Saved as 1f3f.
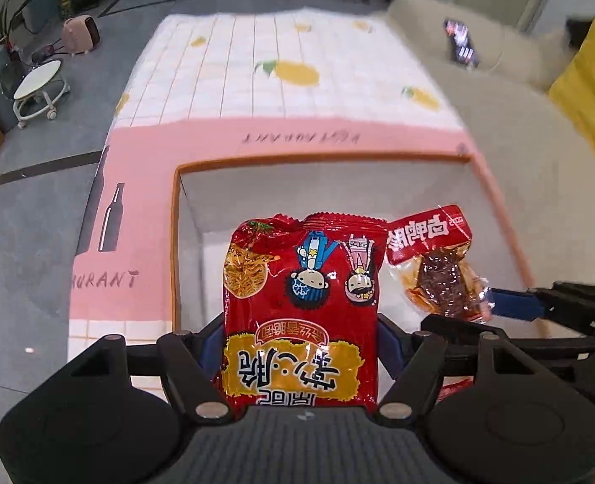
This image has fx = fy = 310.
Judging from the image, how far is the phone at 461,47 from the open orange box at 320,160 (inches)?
28.5 in
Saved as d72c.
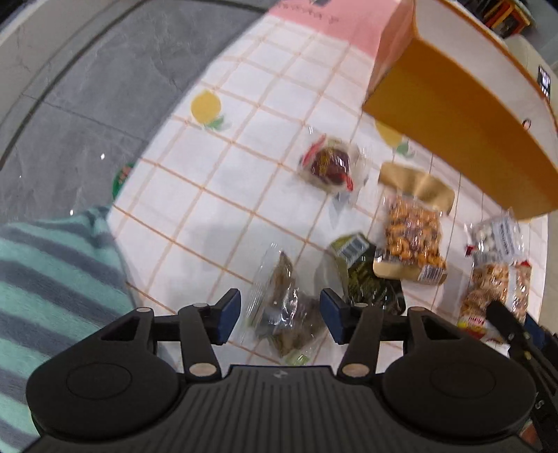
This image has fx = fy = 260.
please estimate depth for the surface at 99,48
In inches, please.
25.5 in
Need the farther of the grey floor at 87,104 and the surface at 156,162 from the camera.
the grey floor at 87,104
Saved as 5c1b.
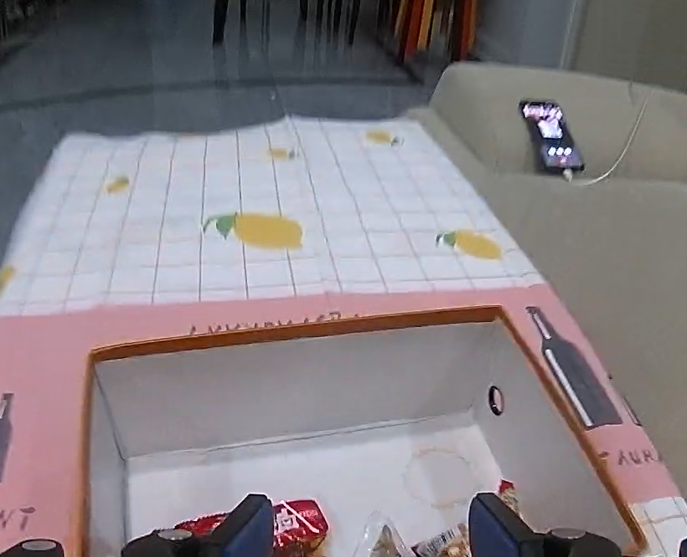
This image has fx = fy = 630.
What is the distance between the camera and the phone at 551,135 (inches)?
38.4 in
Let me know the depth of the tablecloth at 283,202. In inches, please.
30.9 in
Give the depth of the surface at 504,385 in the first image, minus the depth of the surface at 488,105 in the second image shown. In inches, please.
-3.7 in
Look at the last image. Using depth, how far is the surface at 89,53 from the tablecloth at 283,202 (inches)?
106.2 in
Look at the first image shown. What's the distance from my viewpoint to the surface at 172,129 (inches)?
16.1 in
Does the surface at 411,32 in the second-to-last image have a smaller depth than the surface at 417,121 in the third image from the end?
yes
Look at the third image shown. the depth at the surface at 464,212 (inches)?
31.5 in
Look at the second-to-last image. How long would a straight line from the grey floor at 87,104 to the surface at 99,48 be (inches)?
13.3 in
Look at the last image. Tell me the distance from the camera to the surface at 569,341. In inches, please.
23.4 in
